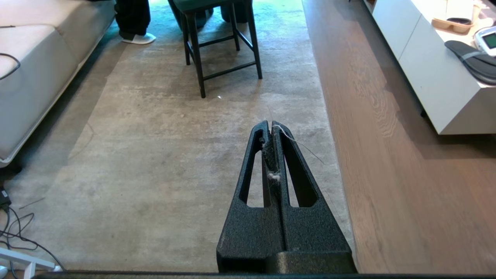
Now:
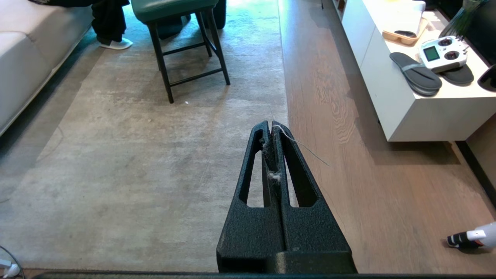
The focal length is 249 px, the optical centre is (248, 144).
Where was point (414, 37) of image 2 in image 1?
[470, 24]
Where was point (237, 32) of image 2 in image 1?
[263, 26]
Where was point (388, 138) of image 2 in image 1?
[439, 131]
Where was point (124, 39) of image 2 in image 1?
[147, 34]
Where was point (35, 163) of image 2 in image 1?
[67, 161]
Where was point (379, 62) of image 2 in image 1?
[427, 52]
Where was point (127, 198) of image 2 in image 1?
[168, 196]
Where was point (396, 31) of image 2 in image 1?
[448, 19]
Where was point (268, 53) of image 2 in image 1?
[298, 46]
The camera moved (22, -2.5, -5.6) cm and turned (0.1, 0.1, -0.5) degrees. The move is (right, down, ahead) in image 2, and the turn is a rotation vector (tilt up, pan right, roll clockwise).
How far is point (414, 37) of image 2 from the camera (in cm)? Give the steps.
Same point in image 1: (470, 24)
Lens distortion: small
Without the rotation = (470, 24) rotated by (-0.1, -0.1, 0.5) degrees = (470, 27)
Shift in x = 470 - 414 = 56 px
Pixels from centre = 470 - 248 = 222 px
Depth = (focal length * move right - pixels from centre * move ahead) / shift = (249 * 22 - 222 * (-5.6)) / 56 = (5478 - (-1243.2)) / 56 = 6721.2 / 56 = 120.0 cm
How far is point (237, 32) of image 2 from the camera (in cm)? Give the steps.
Same point in image 1: (263, 26)
Lens distortion: small
Without the rotation = (263, 26) rotated by (-0.1, -0.1, 0.5) degrees = (264, 27)
Shift in x = 264 - 237 = 27 px
Pixels from centre = 264 - 248 = 16 px
Depth = (focal length * move right - pixels from centre * move ahead) / shift = (249 * 22 - 16 * (-5.6)) / 27 = (5478 - (-89.6)) / 27 = 5567.6 / 27 = 206.2 cm
